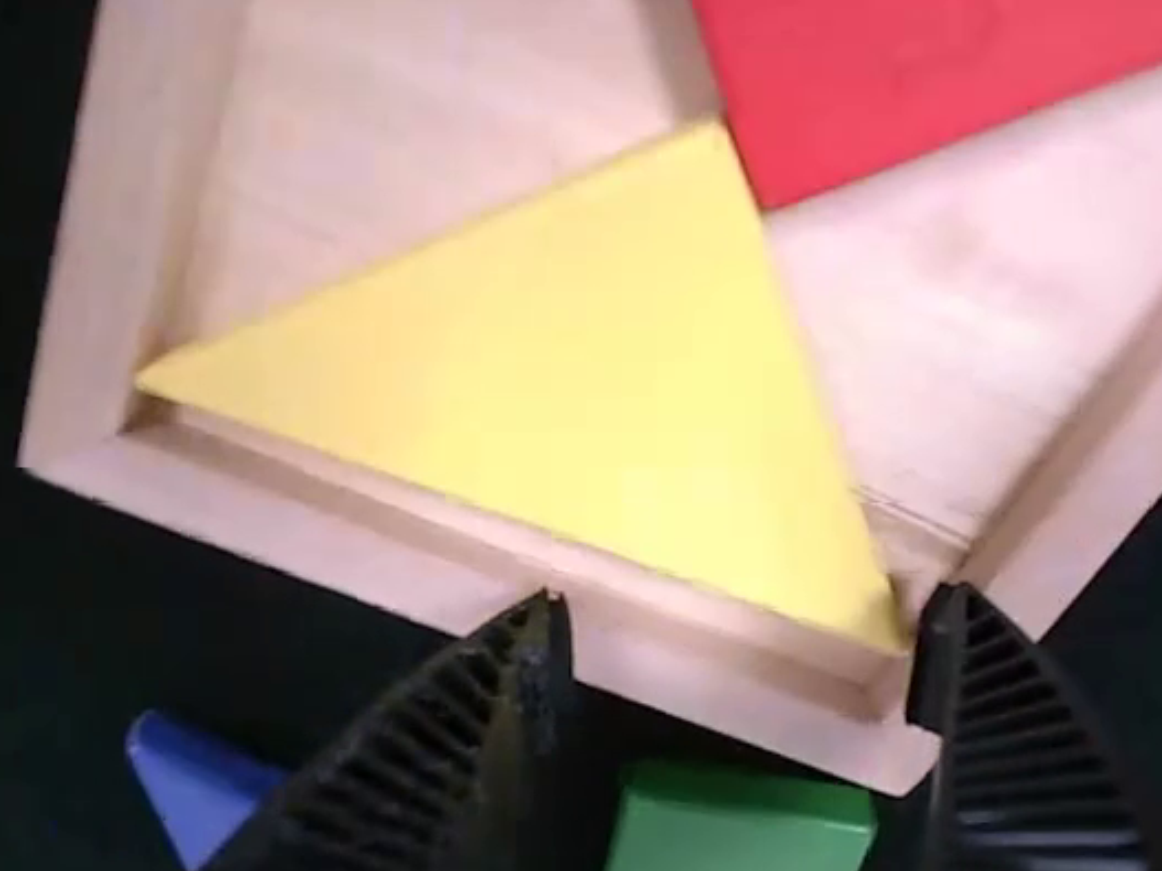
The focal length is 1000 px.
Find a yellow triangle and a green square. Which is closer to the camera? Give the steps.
Yellow triangle: pixel (581, 364), depth ≈ 12.0 cm
Green square: pixel (733, 867), depth ≈ 14.7 cm
Depths: 12.0 < 14.7
Answer: yellow triangle
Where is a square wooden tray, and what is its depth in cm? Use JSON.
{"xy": [1041, 305], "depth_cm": 11.8}
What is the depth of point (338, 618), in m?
0.137
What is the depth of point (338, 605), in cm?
13.7
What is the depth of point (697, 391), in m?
0.122
